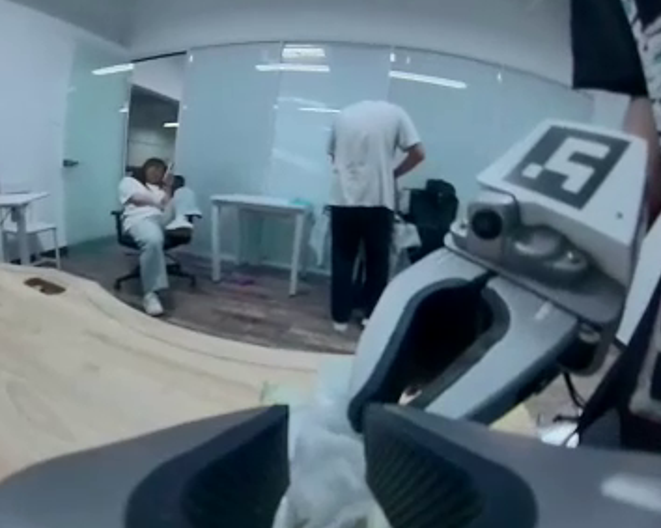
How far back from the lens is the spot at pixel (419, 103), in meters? Close to 2.552 m.
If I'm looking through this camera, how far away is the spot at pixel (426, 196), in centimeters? I'd estimate 234.5 cm.
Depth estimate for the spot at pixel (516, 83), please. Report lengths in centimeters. About 232.5 cm.
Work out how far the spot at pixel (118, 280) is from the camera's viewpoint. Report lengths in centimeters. Looks like 205.3 cm.
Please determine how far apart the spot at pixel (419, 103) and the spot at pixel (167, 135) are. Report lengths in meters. Around 2.978 m, point to point.
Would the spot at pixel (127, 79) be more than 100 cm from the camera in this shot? Yes
